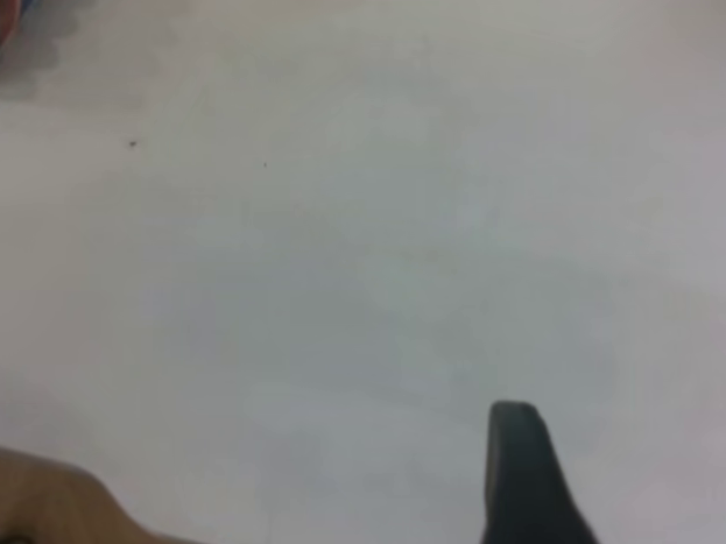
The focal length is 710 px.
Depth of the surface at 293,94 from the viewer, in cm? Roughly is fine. Its depth is about 59 cm.
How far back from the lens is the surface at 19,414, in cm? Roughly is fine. Close to 44 cm.
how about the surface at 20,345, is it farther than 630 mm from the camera No.
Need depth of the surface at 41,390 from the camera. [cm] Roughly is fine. The surface at 41,390 sits about 45 cm away.
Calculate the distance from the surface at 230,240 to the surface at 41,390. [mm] It's about 158 mm.
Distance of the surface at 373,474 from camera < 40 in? Yes.
